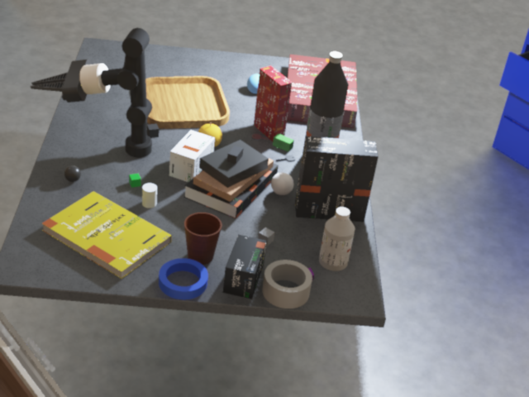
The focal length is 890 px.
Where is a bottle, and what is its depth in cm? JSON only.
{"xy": [328, 100], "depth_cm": 221.3}
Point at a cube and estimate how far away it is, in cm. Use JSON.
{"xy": [266, 236], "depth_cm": 204.8}
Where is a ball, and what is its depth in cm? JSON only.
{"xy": [72, 174], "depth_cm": 215.3}
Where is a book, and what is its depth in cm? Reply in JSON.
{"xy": [107, 234], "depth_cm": 200.3}
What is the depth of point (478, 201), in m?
3.37
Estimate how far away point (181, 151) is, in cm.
219.8
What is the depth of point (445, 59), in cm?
428.0
